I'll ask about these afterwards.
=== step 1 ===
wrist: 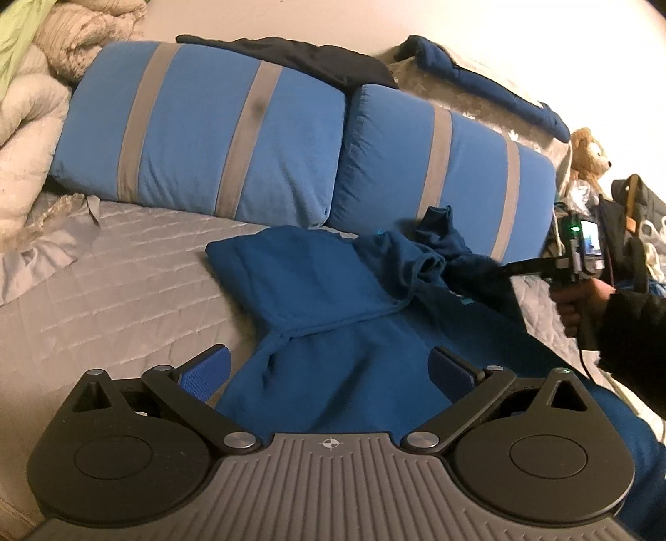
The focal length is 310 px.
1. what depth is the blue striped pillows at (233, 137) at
46.7 centimetres
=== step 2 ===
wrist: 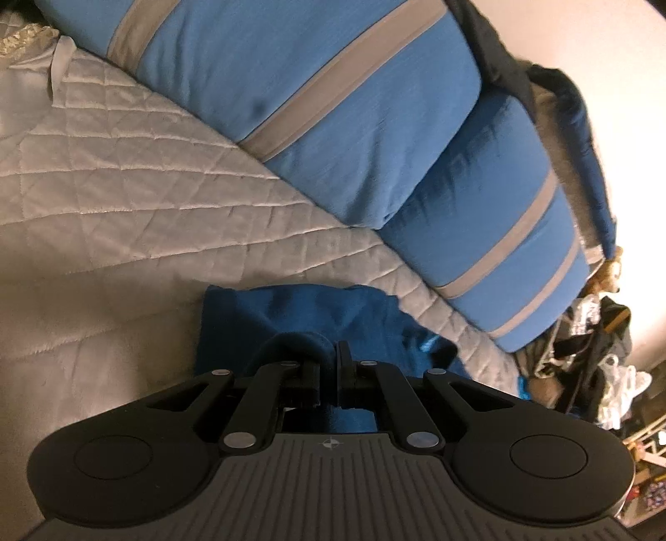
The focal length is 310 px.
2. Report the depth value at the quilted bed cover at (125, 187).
18.6 centimetres
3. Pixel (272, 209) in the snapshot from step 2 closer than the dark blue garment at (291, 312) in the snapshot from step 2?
nope
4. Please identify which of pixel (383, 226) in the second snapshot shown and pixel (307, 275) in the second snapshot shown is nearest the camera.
pixel (307, 275) in the second snapshot shown
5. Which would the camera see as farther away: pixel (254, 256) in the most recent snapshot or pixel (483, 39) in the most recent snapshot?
pixel (483, 39) in the most recent snapshot
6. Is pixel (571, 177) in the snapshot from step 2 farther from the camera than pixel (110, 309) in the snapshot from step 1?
yep
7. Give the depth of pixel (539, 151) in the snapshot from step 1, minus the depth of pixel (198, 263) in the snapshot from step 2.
48.7 centimetres
